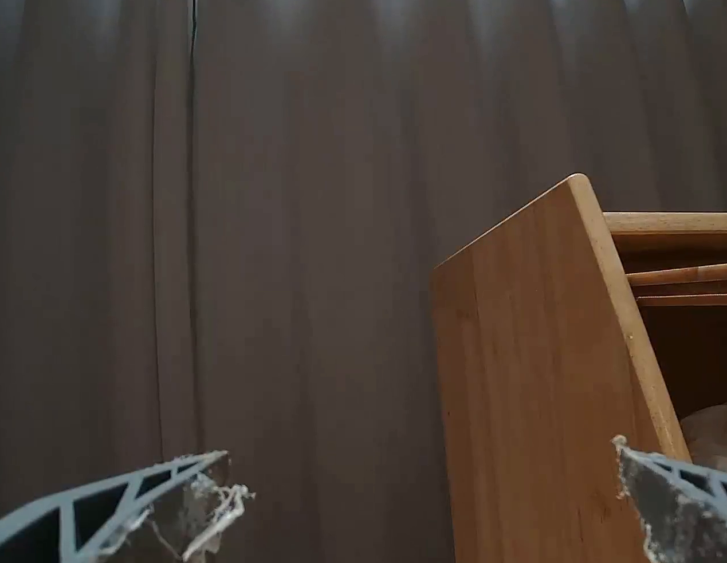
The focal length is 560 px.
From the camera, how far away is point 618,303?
0.259 meters

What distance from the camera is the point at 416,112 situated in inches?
49.49

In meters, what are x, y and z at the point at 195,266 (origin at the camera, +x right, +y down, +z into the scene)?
(-0.320, -0.031, 1.082)

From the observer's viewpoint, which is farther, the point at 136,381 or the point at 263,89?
the point at 263,89

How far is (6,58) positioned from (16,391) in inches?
25.67

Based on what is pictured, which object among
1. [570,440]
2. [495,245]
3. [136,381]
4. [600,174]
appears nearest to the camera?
[570,440]

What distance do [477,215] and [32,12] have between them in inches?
40.12

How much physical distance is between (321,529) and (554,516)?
0.792 m

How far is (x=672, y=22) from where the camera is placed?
1431mm

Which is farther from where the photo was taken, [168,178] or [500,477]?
[168,178]

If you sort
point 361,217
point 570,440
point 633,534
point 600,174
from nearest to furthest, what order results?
point 633,534, point 570,440, point 361,217, point 600,174

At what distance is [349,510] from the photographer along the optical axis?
103.5 centimetres

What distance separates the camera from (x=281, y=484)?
3.367ft

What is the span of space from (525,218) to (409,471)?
0.825 m

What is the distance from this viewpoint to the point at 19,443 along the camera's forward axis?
95.5 centimetres

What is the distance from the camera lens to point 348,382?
1.084 metres

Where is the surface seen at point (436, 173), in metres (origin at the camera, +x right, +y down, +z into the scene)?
(0.156, -0.243, 1.229)

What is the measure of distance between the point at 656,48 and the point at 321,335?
1208 millimetres

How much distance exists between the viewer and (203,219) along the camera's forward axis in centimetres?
109.8

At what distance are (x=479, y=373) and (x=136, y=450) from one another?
2.518 ft

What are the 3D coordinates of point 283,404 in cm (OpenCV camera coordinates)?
(-15.4, 23.0, 105.7)

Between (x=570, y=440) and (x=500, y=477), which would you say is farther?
(x=500, y=477)

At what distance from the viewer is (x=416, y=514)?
105.1cm
